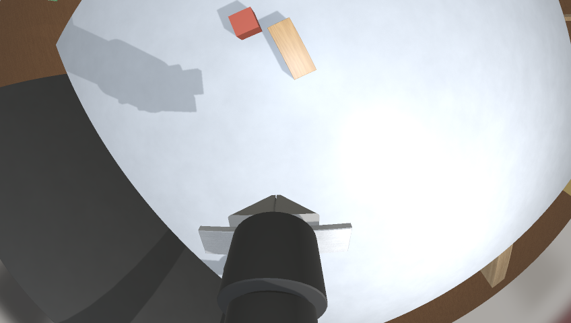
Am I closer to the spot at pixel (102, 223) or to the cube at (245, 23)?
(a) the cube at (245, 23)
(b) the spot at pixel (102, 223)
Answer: (a)
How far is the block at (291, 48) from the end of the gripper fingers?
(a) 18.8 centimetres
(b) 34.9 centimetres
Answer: (a)
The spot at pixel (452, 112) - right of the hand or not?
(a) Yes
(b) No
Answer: (a)
